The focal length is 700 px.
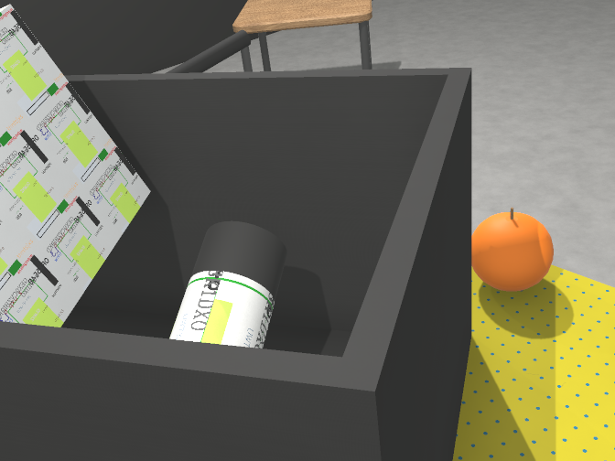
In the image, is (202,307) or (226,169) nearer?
(202,307)

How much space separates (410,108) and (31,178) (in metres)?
0.25

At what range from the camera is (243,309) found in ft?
1.47

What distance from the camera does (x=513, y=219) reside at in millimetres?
581

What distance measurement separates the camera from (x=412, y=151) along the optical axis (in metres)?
0.48

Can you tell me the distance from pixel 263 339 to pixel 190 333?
0.164 ft

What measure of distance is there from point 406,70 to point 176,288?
11.04 inches

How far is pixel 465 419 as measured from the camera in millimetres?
484

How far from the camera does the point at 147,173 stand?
0.55m

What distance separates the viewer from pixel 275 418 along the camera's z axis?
22.6 cm

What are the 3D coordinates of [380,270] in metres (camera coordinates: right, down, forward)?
(0.027, 0.015, 0.262)

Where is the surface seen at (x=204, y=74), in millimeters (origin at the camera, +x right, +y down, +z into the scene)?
(-74, -112, 505)

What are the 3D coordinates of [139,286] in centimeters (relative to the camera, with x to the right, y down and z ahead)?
(-14.8, 5.0, 62.1)

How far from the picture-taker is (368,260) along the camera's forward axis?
53.5 cm

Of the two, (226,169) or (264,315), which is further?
(226,169)

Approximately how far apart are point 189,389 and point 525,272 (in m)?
0.40

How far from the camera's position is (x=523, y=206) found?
1.93 m

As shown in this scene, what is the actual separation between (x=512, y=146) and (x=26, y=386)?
2174 mm

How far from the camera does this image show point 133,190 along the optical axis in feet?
1.71

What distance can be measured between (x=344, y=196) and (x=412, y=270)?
254 millimetres
